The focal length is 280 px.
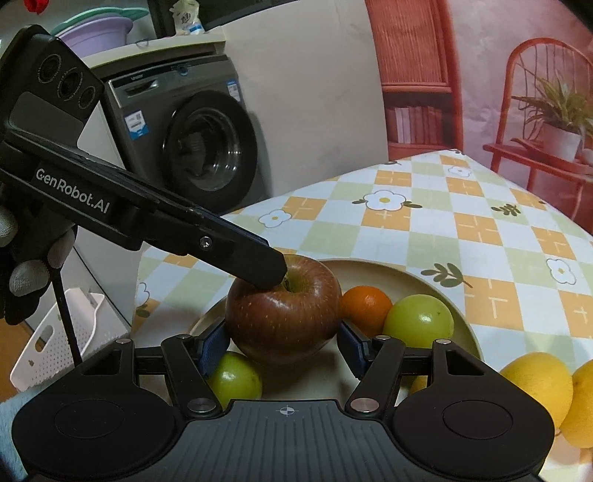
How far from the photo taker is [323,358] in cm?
17.7

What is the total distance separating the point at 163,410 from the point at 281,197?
0.35m

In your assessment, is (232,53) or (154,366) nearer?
(154,366)

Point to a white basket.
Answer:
[63,334]

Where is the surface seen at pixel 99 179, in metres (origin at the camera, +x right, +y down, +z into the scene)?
(-0.058, -0.025, 0.071)

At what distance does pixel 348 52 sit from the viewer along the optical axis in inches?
30.00

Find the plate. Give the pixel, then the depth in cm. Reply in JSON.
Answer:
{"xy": [400, 274], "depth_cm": 19.2}

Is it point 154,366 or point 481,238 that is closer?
point 154,366

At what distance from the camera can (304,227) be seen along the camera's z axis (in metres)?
0.31

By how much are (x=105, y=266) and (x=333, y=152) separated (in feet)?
3.10

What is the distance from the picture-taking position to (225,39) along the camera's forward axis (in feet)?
2.92

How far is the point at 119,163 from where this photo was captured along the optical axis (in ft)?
2.35

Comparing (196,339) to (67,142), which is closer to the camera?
(196,339)

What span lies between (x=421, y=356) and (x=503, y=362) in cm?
12.2

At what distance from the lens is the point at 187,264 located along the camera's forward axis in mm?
306

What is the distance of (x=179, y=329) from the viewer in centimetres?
22.9

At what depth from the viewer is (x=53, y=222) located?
4.23 inches

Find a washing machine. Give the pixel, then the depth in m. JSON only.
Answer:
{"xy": [193, 141], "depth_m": 1.002}

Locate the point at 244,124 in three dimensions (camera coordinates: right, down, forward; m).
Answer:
(-0.161, -0.551, 1.022)

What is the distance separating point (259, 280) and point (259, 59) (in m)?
1.15
